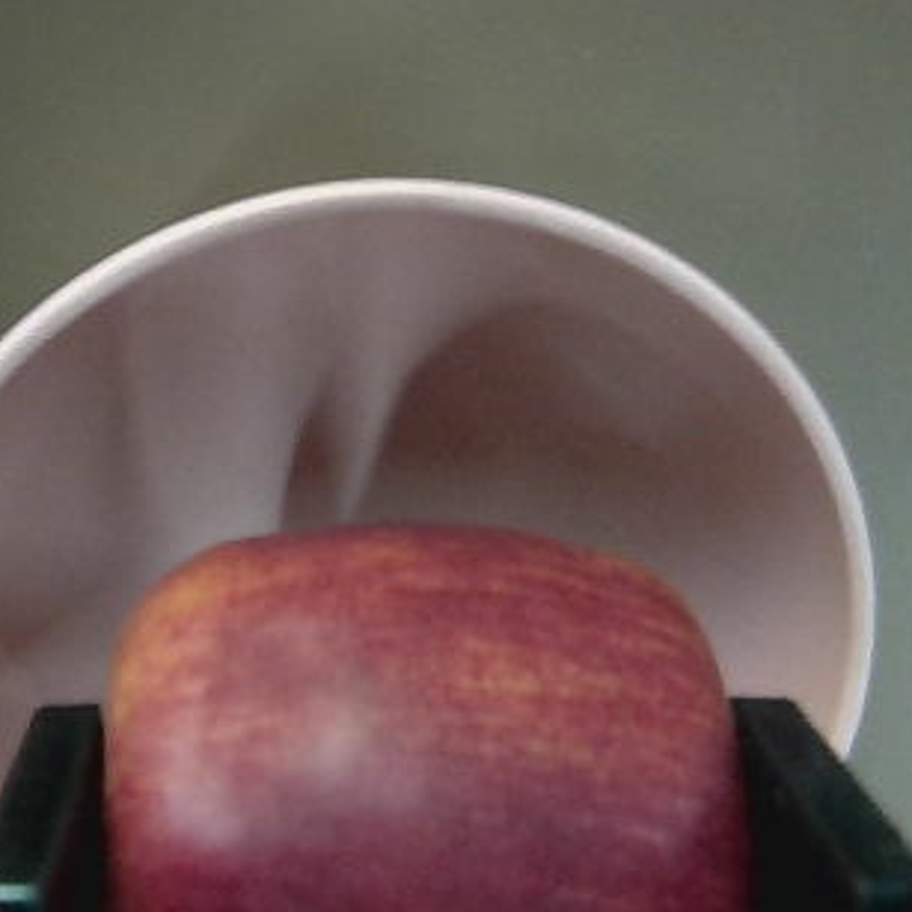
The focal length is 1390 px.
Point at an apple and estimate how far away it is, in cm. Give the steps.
Pixel: (429, 842)
Opposite edges: (108, 840), (747, 840)
Apparent size = 747 − 108 = 639 px
Real size ≈ 6.2 cm
Depth = focal length × real size / apparent size = 1390 × 6.2 / 639 = 13.5 cm
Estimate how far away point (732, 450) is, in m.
0.22
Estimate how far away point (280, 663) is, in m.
0.14
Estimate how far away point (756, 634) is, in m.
0.23
